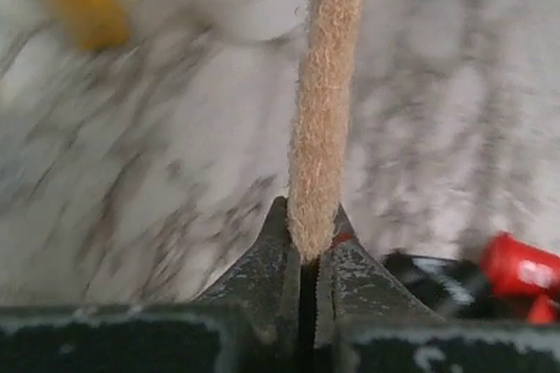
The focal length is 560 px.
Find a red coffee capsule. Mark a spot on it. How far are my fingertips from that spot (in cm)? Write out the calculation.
Where the fingertips would meet: pixel (297, 210), depth ~ 15.0 cm
Red coffee capsule: pixel (521, 269), depth ~ 29.6 cm
Ahead = object depth - fingertip depth = 29.6 - 15.0 = 14.6 cm
Right of the fingertips ~ 11.4 cm
Down from the fingertips ~ 5.0 cm
Distance = sqrt(ahead**2 + right**2 + down**2) = sqrt(14.6**2 + 11.4**2 + 5.0**2) = 19.2 cm
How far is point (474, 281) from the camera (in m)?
0.28
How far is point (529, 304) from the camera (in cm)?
28.9
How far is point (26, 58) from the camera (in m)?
0.44
